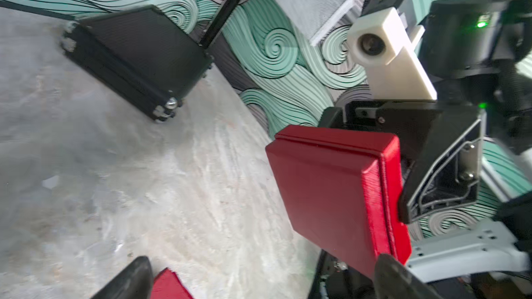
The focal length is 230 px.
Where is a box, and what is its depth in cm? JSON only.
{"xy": [327, 200], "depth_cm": 14.8}
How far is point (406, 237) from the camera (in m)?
0.144
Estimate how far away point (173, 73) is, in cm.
48.1
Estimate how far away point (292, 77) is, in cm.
75.2
